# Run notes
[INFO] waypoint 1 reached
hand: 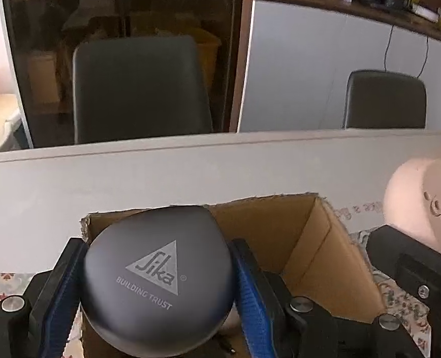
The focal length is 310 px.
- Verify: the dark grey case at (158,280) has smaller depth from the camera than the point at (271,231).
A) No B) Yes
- B)
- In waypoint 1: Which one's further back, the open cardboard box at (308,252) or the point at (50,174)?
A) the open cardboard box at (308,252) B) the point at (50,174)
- B)
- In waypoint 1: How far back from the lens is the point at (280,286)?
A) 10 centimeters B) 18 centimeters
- A)
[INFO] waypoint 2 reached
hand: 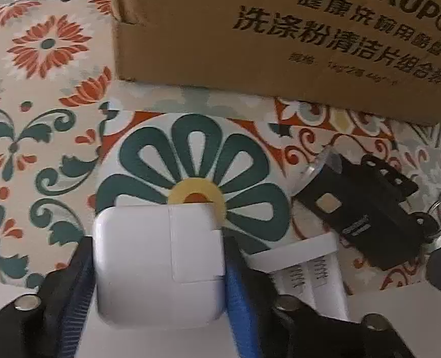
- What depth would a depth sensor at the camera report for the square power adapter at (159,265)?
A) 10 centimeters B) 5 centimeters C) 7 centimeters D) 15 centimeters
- A)
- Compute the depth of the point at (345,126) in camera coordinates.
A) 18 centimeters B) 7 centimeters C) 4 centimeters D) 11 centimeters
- A)
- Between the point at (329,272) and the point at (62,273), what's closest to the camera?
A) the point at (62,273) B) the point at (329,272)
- A)
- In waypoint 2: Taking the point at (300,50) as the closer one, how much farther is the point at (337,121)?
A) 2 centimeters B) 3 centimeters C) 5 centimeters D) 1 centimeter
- C)
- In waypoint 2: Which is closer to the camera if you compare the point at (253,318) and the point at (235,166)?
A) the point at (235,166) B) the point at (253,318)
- B)
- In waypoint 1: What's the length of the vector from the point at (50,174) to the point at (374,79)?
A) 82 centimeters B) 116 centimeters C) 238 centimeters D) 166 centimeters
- A)
